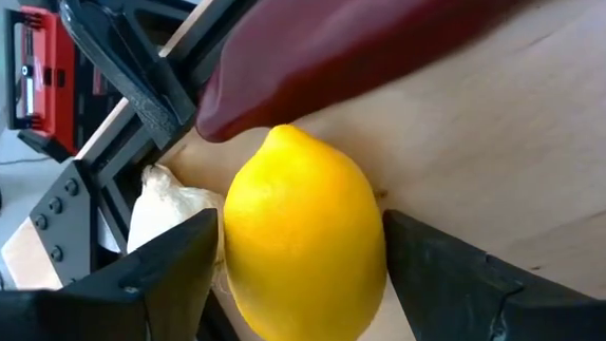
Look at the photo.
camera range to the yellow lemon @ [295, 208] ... 9 cm
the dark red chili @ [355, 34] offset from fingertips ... right 1 cm, up 6 cm, back 1 cm
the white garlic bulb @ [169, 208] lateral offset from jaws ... left 5 cm
